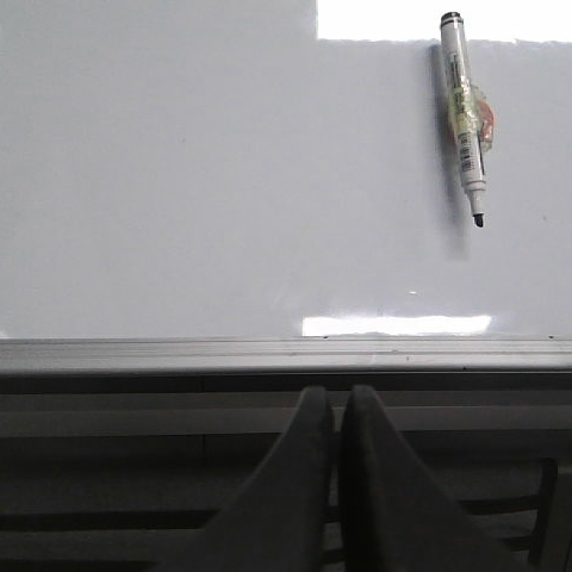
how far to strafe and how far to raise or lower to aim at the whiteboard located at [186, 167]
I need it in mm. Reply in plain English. Shift it 86 mm to the left and 3 mm up.
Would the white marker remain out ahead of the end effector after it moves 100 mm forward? Yes.
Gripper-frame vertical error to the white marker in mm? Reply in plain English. It's 31 mm up.
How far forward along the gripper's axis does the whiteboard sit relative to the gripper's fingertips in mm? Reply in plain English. Roughly 247 mm.
